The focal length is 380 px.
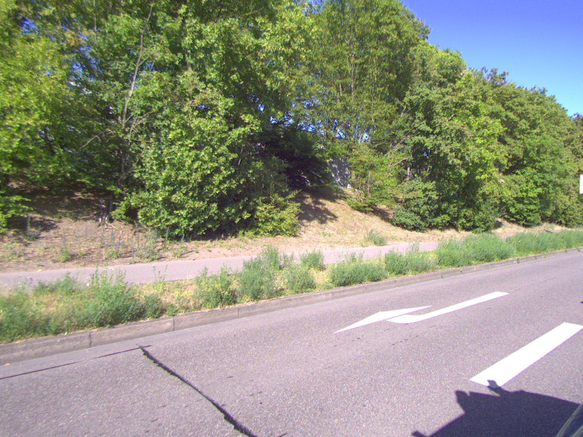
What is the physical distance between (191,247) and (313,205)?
7752 millimetres

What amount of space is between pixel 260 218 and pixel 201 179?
2.64m

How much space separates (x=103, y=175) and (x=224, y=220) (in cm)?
361

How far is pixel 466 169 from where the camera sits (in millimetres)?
19113

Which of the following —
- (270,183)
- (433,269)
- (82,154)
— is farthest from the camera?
(270,183)

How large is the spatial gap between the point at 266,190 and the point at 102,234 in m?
5.25

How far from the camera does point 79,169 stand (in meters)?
10.2

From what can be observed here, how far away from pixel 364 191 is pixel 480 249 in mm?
8129

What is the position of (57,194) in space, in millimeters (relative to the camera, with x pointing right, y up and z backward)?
(-6742, 672, -10924)

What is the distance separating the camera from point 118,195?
35.0 ft

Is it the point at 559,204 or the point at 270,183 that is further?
the point at 559,204

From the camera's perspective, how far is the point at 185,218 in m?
10.5

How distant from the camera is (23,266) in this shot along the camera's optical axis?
296 inches

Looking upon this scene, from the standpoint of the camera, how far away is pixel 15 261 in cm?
761

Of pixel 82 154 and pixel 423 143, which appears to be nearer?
pixel 82 154

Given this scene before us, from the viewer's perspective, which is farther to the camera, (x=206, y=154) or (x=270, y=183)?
(x=270, y=183)

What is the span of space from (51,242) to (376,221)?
13.1 m

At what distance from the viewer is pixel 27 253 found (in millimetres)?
8082

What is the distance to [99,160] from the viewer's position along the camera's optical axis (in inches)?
394

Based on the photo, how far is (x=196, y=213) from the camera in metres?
10.4

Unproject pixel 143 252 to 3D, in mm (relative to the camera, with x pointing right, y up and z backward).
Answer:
(-3533, -789, -9049)

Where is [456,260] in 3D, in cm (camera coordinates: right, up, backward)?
(447, -108, -1021)

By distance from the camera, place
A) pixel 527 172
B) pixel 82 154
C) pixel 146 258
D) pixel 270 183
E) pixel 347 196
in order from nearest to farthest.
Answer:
pixel 146 258 → pixel 82 154 → pixel 270 183 → pixel 347 196 → pixel 527 172
